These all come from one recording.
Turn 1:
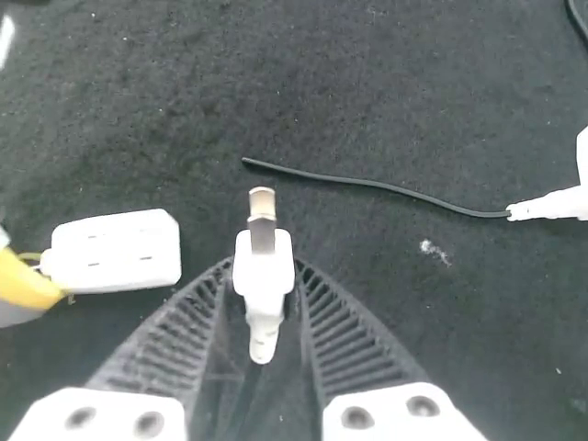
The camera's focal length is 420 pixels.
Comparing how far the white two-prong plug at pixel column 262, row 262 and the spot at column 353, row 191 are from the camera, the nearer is the white two-prong plug at pixel column 262, row 262.
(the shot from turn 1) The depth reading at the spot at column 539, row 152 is 20.7 cm.
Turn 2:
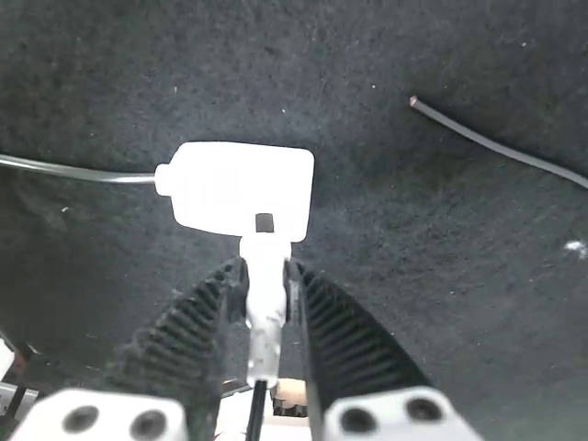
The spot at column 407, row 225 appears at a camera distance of 16.7 cm.
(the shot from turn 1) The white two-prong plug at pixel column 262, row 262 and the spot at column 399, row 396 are 5.1 cm apart.
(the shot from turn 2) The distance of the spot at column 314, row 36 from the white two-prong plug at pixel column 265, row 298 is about 7.9 cm.
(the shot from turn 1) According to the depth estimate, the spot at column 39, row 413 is 7.1 cm from the camera.
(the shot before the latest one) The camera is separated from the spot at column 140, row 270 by 16.3 cm.
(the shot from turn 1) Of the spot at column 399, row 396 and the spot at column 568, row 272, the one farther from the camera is the spot at column 568, row 272.
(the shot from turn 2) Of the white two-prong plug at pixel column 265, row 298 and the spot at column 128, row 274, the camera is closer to the white two-prong plug at pixel column 265, row 298.
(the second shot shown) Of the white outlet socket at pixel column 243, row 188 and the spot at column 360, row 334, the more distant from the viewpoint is the white outlet socket at pixel column 243, row 188.
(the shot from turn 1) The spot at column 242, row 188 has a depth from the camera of 19.9 cm.
